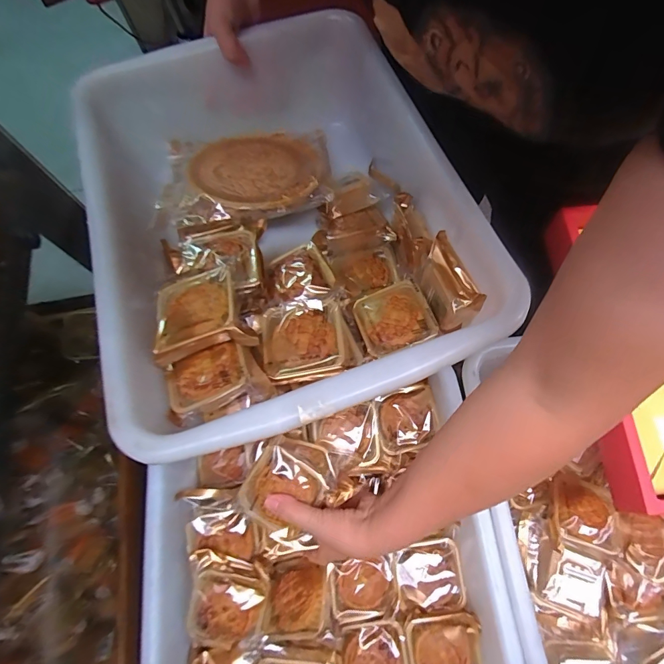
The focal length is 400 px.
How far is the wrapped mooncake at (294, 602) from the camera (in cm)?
45.7
